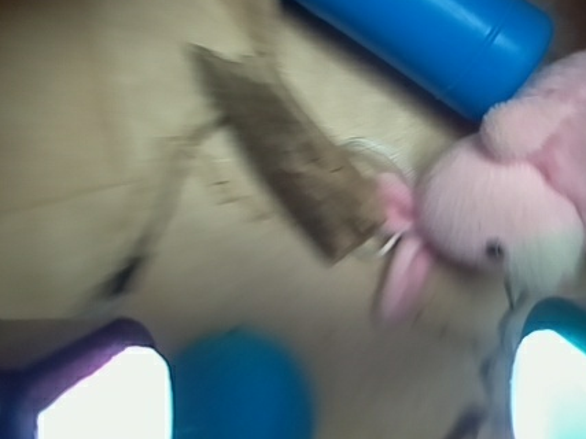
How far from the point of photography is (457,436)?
0.131m

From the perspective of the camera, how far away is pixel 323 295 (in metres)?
0.131

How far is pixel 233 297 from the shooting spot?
131mm

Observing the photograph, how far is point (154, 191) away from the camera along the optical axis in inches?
5.15

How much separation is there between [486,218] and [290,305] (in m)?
0.060

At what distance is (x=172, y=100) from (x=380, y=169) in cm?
6.3

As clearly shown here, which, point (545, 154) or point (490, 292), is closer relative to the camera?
point (545, 154)

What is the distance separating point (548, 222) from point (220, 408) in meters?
0.081

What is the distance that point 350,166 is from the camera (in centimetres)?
11.6

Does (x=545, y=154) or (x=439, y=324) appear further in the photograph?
(x=439, y=324)

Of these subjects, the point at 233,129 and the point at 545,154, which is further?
the point at 233,129

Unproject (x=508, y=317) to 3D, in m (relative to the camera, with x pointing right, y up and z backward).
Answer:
(0.063, -0.029, -0.130)

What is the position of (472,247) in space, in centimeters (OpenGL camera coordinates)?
(4.1, -0.7, -10.1)

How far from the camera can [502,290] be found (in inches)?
5.10

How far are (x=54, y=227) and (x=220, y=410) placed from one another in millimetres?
72

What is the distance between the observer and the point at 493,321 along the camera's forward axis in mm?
130

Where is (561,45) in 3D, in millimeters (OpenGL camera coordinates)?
(69, 44, -107)

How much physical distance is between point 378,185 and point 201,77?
0.060 metres

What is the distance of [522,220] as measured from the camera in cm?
9.3

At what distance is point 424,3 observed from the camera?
0.105 metres

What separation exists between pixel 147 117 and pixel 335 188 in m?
0.059
